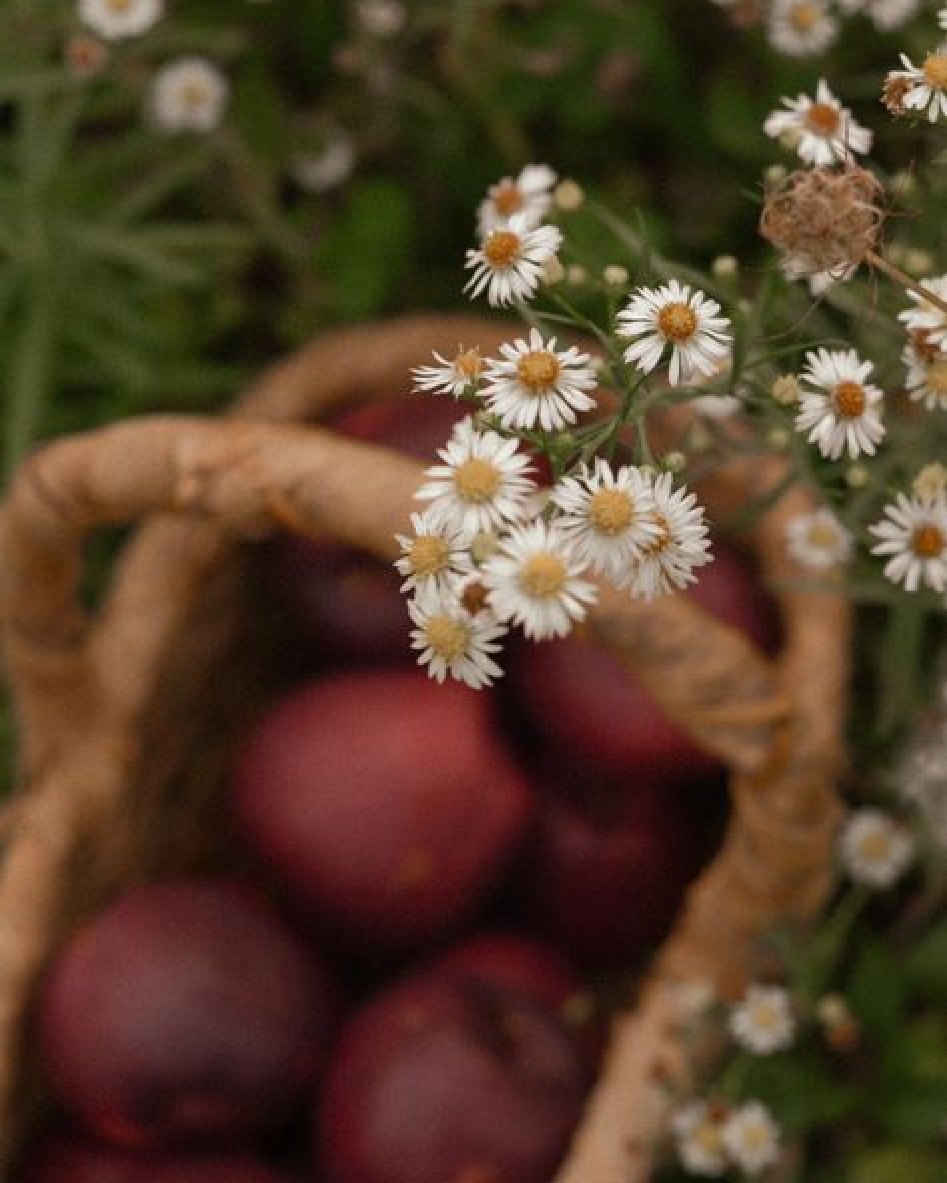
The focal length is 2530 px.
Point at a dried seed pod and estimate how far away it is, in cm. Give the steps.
Position in the image: (824, 218)
Edge pixels: (764, 236), (880, 202)
Apparent span = √((880 - 764)² + (236 - 202)²) = 121 px
Real span ≈ 1.6 cm
Distance from the camera = focal length · real span / apparent span = 2530 · 1.6 / 121 = 33.5 cm
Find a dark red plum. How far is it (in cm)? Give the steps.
Position in the image: (382, 802)
Edge pixels: (250, 738), (506, 866)
Apparent span = √((506 - 250)² + (866 - 738)²) = 286 px
Real span ≈ 5.7 cm
Distance from the camera = focal length · real span / apparent span = 2530 · 5.7 / 286 = 50.4 cm
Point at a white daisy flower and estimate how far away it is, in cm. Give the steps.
Position in the image: (670, 542)
Edge pixels: (652, 598), (686, 486)
Apparent span = √((686 - 652)² + (598 - 486)²) = 117 px
Real span ≈ 1.5 cm
Distance from the camera = focal length · real span / apparent span = 2530 · 1.5 / 117 = 32.4 cm
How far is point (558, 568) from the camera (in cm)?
33.1
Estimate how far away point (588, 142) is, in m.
0.595
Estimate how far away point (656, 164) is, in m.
0.616
